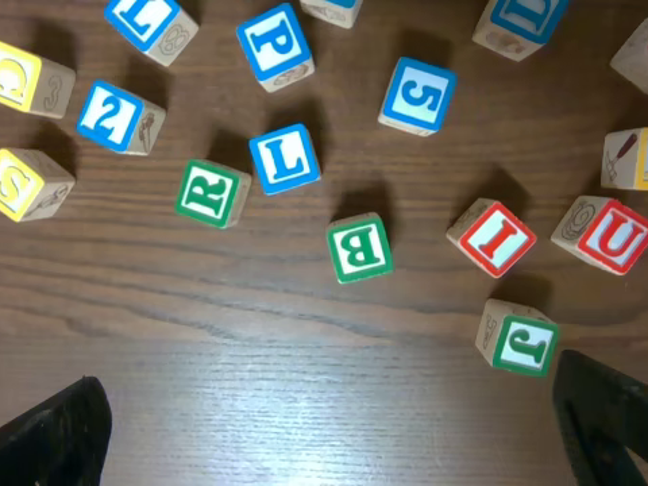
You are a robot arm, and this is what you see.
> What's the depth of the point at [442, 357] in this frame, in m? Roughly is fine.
That's 0.27 meters.
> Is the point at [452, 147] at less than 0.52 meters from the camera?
yes
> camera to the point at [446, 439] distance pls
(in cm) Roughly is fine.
Maybe 28 centimeters.
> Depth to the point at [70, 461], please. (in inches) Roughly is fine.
The depth is 3 inches.
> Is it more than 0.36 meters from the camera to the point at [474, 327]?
no
